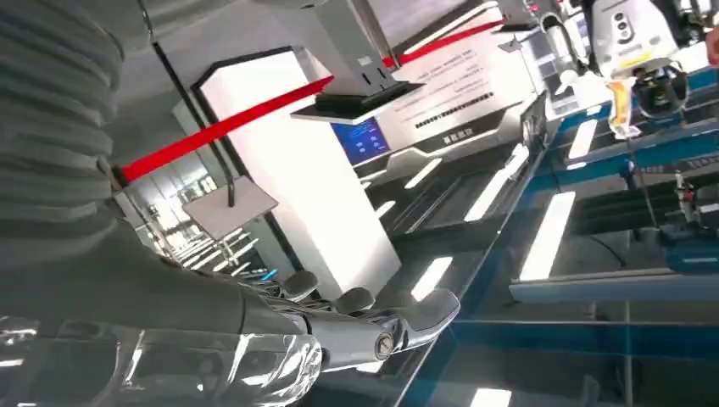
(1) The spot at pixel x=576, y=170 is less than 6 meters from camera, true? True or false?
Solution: True.
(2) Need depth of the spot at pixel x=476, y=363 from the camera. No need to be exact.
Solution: About 2.3 meters.
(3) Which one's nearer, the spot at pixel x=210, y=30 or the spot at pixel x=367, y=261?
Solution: The spot at pixel x=210, y=30.
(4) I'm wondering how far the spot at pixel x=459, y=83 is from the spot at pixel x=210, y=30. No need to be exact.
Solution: About 4.2 meters.
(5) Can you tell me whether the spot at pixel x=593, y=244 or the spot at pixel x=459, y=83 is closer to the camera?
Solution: The spot at pixel x=593, y=244.
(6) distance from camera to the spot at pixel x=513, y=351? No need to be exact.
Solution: About 2.3 meters.
